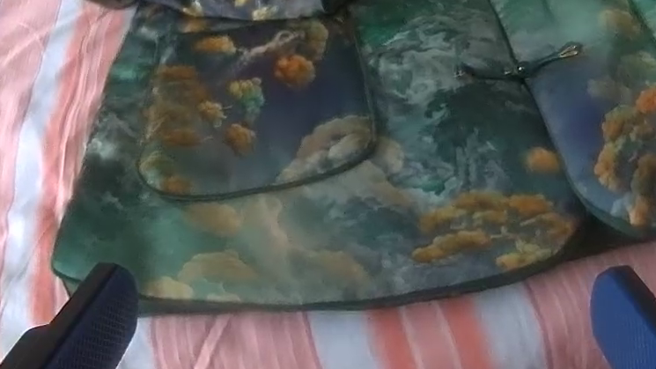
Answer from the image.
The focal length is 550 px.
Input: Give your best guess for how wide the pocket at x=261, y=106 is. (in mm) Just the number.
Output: 135
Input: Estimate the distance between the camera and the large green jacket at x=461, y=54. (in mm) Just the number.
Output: 326
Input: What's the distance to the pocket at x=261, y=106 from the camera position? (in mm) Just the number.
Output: 313
